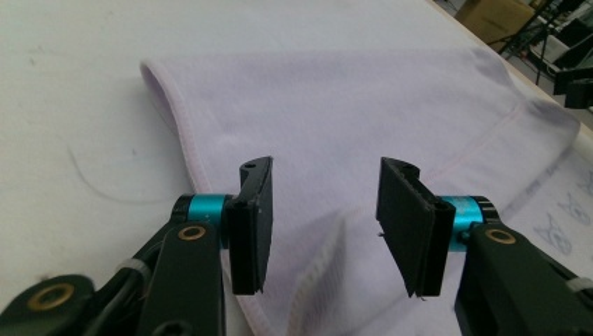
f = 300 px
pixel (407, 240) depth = 8.3 cm
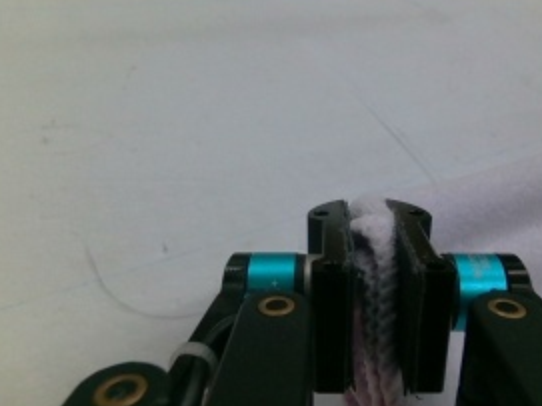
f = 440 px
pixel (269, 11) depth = 29.0 cm
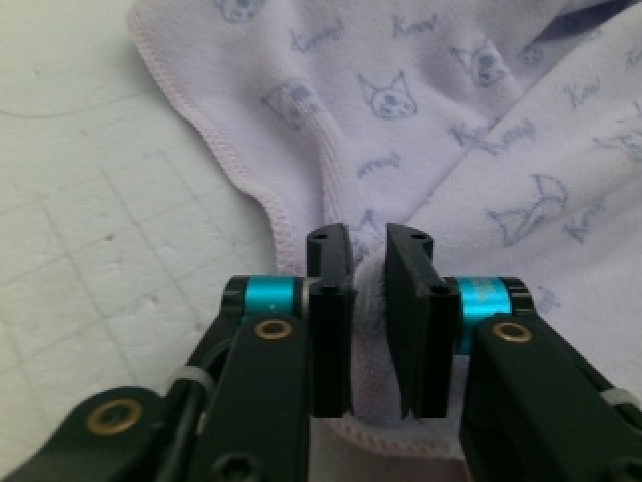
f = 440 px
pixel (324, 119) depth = 14.9 cm
